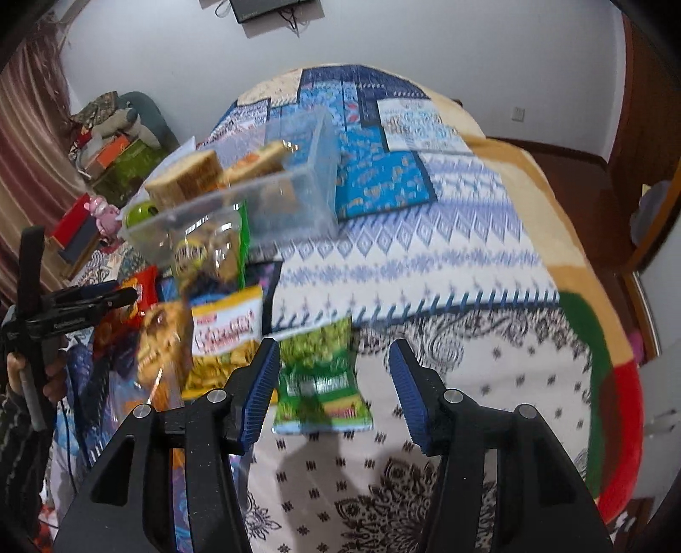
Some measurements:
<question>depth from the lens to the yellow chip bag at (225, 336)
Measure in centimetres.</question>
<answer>17.0 centimetres</answer>
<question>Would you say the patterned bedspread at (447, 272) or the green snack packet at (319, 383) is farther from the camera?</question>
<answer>The patterned bedspread</answer>
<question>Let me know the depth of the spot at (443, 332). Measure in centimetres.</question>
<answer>14.8 centimetres</answer>
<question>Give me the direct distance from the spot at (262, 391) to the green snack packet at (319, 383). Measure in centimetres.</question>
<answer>5.6 centimetres</answer>
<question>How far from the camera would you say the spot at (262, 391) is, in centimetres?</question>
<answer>8.8 centimetres</answer>
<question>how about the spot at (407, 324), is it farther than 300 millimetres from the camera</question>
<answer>No</answer>
